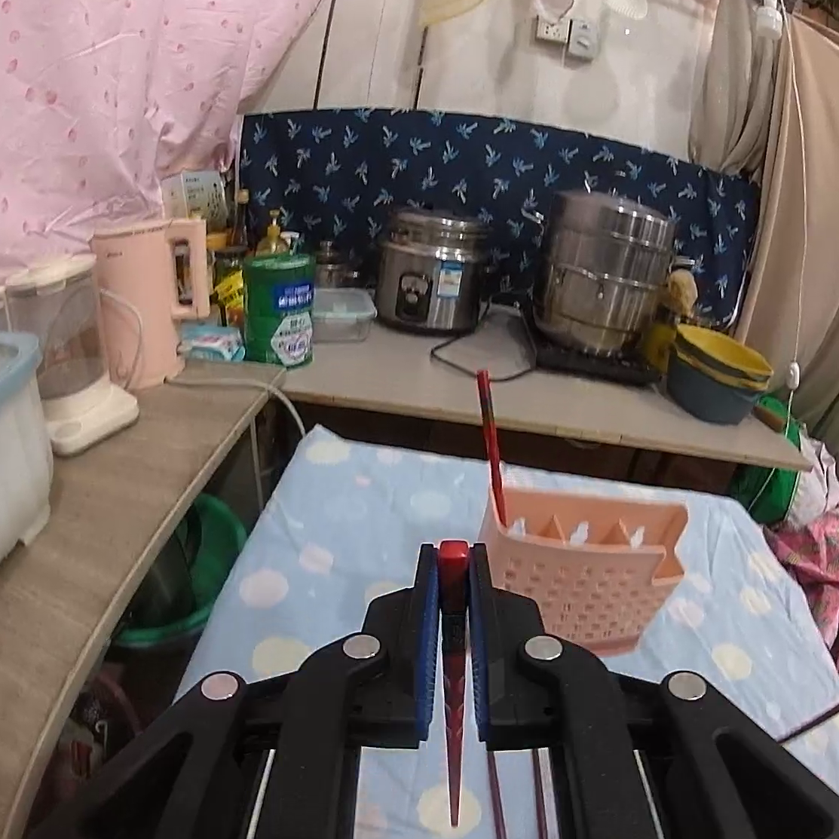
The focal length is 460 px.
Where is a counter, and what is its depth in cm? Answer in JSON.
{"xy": [75, 520], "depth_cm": 35.3}
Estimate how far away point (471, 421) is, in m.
0.73
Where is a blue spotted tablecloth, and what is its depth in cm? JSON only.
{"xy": [332, 550], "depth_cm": 45.3}
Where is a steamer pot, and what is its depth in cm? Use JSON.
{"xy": [607, 271], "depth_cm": 81.2}
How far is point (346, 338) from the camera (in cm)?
88.8
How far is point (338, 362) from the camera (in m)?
0.81
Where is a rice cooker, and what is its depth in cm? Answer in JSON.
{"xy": [433, 271], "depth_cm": 90.1}
